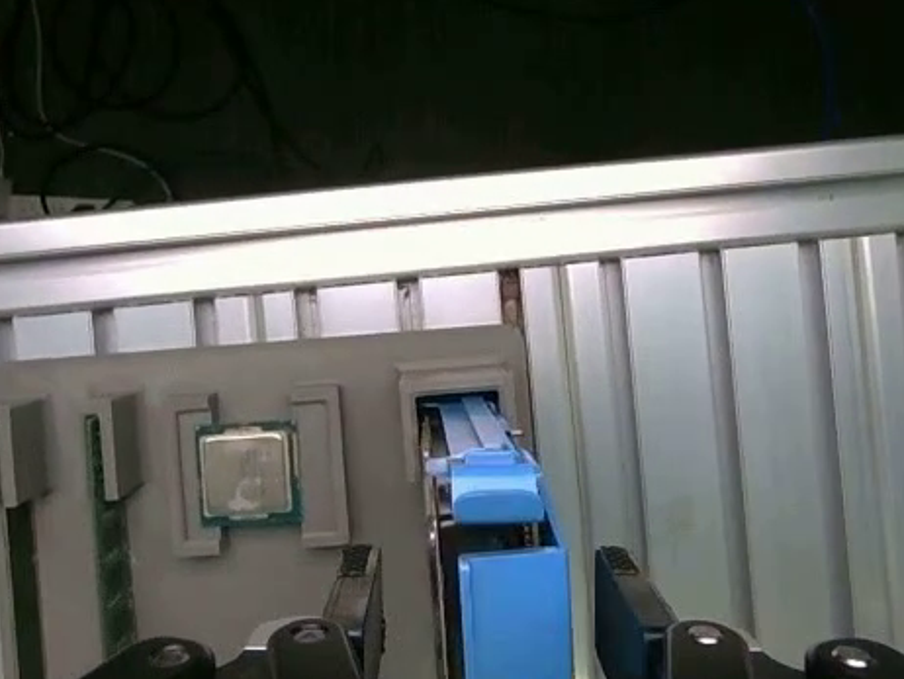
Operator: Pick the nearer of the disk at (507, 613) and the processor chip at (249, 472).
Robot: The nearer one is the disk.
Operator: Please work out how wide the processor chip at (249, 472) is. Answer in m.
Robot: Roughly 0.036 m.
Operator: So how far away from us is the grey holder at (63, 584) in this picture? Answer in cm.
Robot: The depth is 29.1 cm.
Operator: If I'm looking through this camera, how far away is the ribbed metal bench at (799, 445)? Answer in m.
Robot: I'd say 0.305 m.
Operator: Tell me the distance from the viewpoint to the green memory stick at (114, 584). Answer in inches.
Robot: The camera is 10.9 in from the green memory stick at (114, 584).
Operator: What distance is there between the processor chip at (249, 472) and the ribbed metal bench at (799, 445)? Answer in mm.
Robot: Roughly 213 mm in a straight line.
